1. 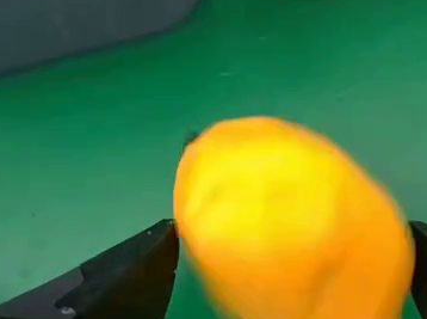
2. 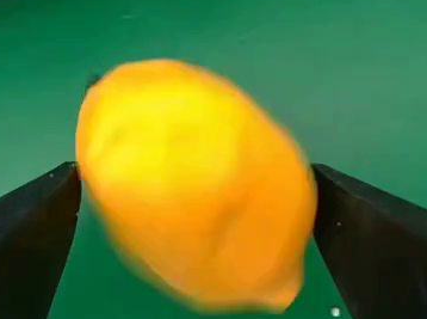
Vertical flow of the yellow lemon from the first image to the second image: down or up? Up.
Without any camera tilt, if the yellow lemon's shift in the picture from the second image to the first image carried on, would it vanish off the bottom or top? Bottom.
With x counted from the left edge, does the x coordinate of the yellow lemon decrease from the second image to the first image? No.
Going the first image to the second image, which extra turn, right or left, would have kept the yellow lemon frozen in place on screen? Left.
